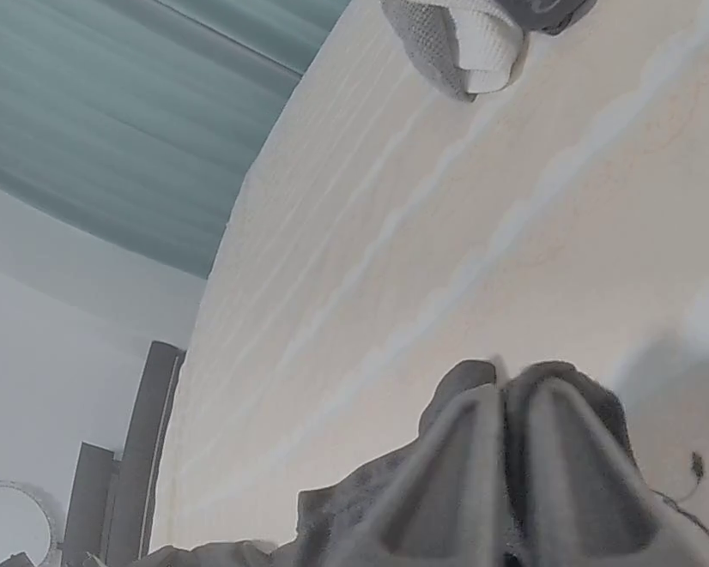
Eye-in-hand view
Which is further into the scene, the surface at x=160, y=230 or the surface at x=542, y=178? the surface at x=160, y=230
how far the surface at x=142, y=292 from the surface at x=519, y=200
No need to be exact. 2.8 m
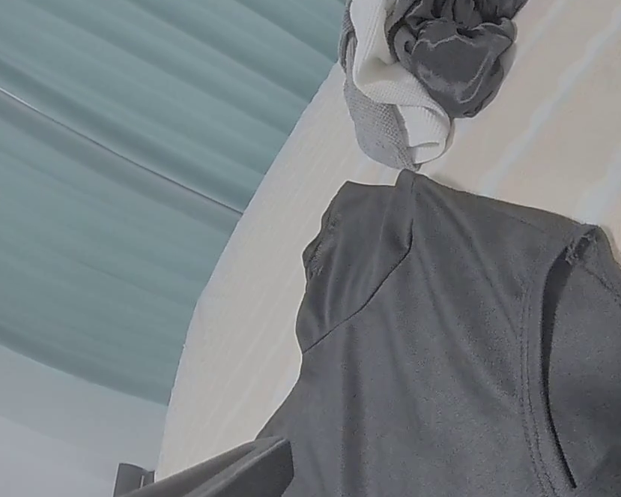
Which is further into the scene, the surface at x=424, y=246 or the surface at x=239, y=459? the surface at x=424, y=246
how far the surface at x=424, y=246 from the surface at x=359, y=239
No need to be exact. 0.1 m
